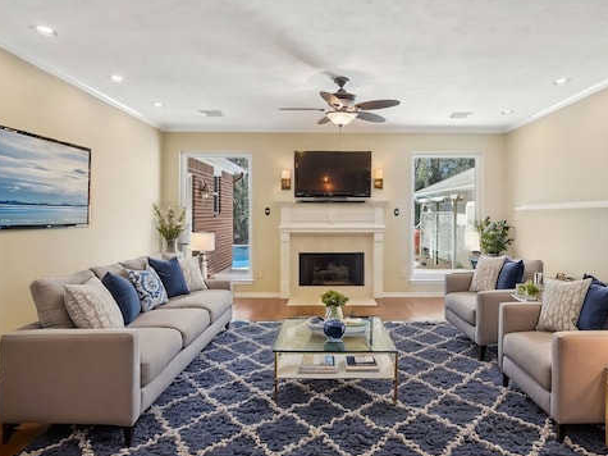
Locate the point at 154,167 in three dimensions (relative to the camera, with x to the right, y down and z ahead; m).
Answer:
(-2.31, -0.95, 6.54)

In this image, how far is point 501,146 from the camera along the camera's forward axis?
21.4 ft

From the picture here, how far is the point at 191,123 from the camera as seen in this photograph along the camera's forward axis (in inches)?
256

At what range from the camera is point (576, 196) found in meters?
4.56

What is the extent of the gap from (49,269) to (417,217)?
519 cm

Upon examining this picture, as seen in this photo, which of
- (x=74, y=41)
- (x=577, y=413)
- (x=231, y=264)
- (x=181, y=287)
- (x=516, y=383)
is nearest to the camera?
(x=577, y=413)

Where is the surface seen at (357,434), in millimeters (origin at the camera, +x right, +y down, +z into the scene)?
(340, 1277, 2551)

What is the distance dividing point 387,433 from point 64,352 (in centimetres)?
201

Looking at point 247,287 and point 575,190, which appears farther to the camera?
point 247,287

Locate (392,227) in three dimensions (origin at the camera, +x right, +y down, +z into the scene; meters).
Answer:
(1.47, -0.01, 6.66)

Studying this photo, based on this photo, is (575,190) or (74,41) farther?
(575,190)

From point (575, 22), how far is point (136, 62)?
3.71 metres

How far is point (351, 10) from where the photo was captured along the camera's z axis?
2791mm

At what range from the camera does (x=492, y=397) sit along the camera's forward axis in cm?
300

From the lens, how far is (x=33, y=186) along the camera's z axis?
3.87 metres

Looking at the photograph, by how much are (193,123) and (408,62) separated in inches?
153

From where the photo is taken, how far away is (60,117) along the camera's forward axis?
14.1 feet

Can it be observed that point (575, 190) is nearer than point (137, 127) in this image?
Yes

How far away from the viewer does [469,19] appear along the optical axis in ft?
9.32

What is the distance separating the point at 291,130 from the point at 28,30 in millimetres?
3869

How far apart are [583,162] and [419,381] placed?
3225mm

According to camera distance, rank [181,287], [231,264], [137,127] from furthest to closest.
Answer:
1. [231,264]
2. [137,127]
3. [181,287]

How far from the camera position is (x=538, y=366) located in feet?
8.51
